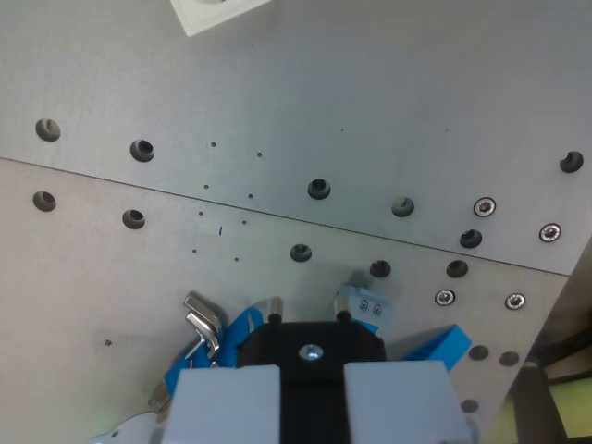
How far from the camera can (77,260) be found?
0.475 metres

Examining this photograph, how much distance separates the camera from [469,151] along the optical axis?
43.5 centimetres

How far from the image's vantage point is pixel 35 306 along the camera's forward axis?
1.630 feet

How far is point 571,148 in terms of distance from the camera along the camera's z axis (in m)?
0.435

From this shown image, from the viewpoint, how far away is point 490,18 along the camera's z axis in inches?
15.37

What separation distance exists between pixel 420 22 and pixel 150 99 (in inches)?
7.86

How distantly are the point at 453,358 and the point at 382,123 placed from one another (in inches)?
8.95

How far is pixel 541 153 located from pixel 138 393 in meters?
0.420

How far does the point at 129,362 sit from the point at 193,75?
278 mm

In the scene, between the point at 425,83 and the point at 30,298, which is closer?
the point at 425,83

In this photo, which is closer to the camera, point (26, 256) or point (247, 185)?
point (247, 185)

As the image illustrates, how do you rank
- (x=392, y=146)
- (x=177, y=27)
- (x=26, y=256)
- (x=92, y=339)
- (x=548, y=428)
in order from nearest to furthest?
(x=177, y=27) → (x=392, y=146) → (x=26, y=256) → (x=92, y=339) → (x=548, y=428)

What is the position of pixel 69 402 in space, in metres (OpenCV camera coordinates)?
(-0.222, 0.171, 0.548)

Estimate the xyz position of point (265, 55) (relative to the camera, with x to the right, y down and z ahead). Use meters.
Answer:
(-0.024, -0.121, 0.399)

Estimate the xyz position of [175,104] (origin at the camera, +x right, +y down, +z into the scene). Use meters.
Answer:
(-0.091, -0.090, 0.414)

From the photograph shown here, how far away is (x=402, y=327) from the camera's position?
512 mm

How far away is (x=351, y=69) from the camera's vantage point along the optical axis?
40.4cm

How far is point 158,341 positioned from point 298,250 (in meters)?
0.160

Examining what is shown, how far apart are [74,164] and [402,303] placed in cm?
29.7

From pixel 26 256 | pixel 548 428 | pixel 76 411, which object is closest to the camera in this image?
pixel 26 256

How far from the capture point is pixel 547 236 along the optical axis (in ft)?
1.543

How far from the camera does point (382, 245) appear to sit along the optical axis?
0.472 meters

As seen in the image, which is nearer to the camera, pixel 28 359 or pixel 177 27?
pixel 177 27
